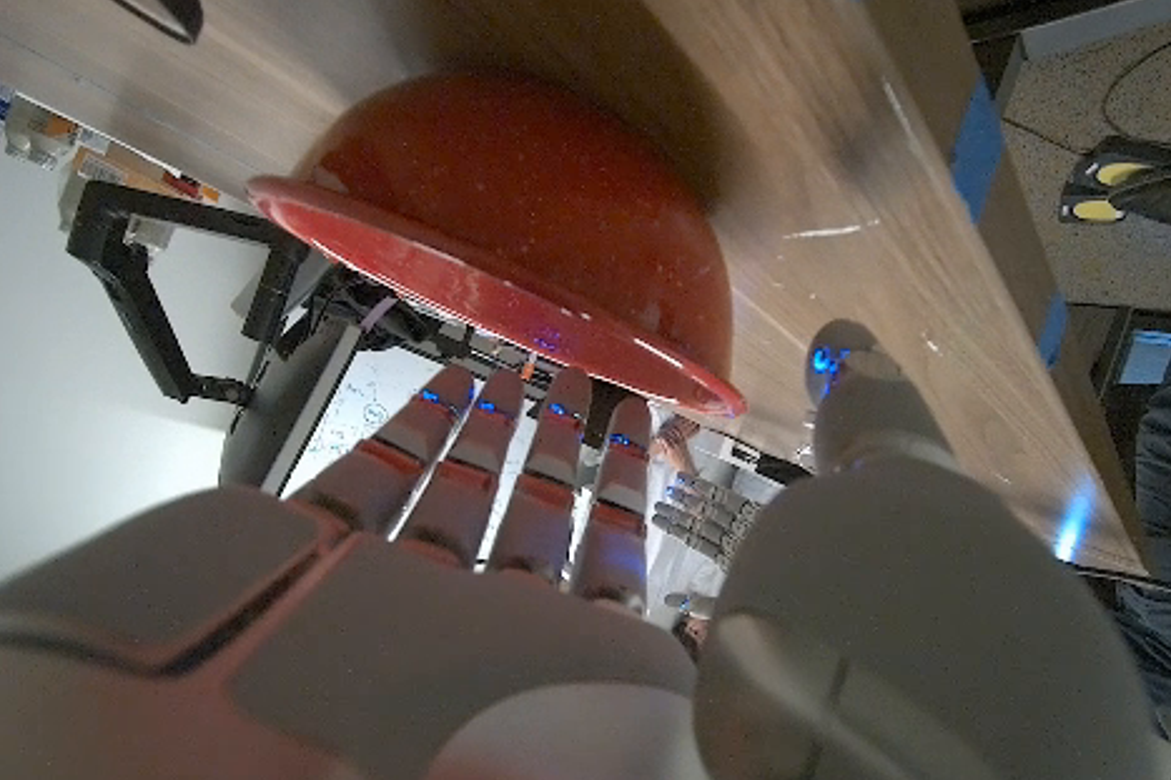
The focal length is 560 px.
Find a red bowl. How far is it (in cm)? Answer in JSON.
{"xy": [515, 211], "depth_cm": 12.1}
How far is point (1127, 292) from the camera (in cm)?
173.4
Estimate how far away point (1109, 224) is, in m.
1.47
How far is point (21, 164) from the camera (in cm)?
171.0
